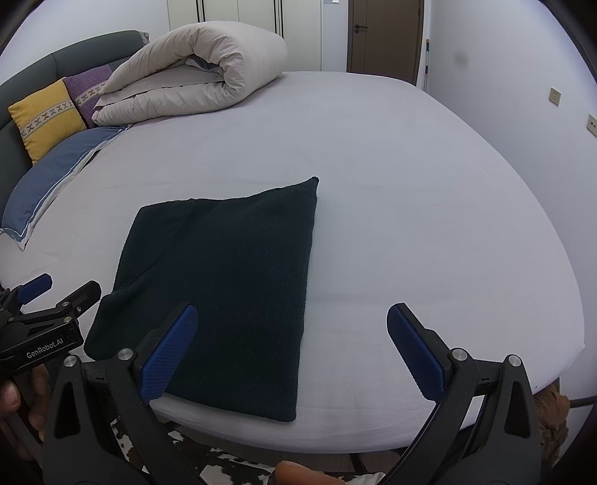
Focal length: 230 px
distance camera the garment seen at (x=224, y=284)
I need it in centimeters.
~25.1 centimetres

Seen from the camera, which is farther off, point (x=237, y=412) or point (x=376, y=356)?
point (x=376, y=356)

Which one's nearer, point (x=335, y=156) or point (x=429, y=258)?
point (x=429, y=258)

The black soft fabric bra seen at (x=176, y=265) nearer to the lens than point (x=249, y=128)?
not in frame

